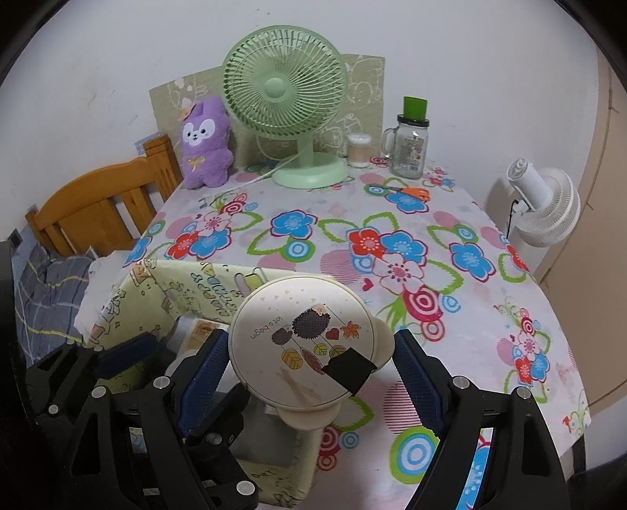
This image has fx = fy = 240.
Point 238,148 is 2.1 in above the table.
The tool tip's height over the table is 4.2 in.
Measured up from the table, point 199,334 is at 1.2 in.
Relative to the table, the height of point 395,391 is 0.0 in.
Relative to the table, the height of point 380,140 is 1.9 in.
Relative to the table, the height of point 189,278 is 3.4 in.
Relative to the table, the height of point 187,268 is 3.8 in.
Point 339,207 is 0.0 in above the table.
